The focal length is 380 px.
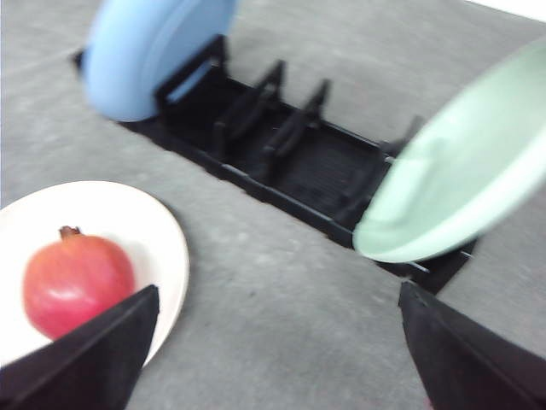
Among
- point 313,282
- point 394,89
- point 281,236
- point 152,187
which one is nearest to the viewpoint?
point 313,282

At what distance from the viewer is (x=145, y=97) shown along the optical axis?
35.0 cm

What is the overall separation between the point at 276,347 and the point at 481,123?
9.93 inches

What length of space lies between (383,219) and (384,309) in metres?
0.075

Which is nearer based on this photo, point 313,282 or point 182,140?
point 313,282

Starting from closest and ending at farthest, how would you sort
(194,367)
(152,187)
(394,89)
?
(194,367) < (152,187) < (394,89)

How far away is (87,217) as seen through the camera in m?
0.372

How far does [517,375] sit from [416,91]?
0.437 metres

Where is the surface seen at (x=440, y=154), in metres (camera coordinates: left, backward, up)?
(-0.149, -0.360, 0.046)

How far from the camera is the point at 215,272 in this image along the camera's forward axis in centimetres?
34.3

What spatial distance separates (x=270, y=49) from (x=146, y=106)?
21.2cm

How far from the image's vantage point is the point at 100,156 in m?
0.410

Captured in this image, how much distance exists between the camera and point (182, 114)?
0.412 metres

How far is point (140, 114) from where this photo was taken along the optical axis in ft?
1.215

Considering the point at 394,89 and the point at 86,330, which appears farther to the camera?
the point at 394,89

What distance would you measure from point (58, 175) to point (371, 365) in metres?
0.349

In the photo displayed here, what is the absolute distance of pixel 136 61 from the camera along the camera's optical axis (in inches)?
12.06

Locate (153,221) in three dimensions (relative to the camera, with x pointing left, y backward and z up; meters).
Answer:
(0.116, -0.352, -0.016)

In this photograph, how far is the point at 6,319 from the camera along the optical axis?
0.315 metres

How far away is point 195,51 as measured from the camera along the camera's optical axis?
0.378 meters

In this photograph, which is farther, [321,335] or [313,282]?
[313,282]

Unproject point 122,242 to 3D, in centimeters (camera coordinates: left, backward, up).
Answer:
(14.5, -35.5, -3.5)

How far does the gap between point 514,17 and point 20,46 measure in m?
0.671
